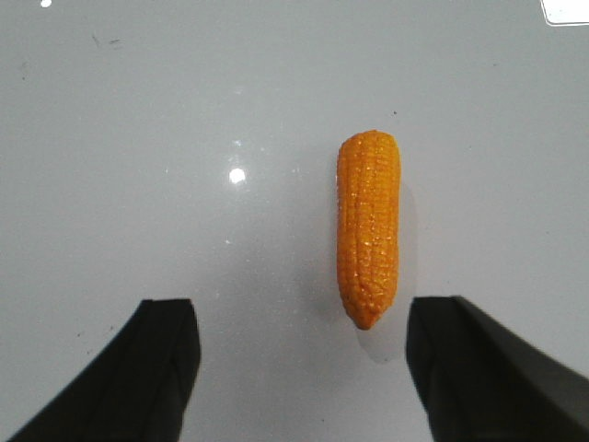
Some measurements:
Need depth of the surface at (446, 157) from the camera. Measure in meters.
0.346 m from the camera.
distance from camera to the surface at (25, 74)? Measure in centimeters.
Around 43.7 cm.
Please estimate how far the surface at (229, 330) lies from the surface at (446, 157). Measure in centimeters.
Just about 20.4 cm.
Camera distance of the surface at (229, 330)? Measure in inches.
The camera is 12.2 in from the surface at (229, 330).
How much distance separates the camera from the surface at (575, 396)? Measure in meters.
0.071 m, roughly.
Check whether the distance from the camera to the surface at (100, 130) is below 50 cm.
Yes
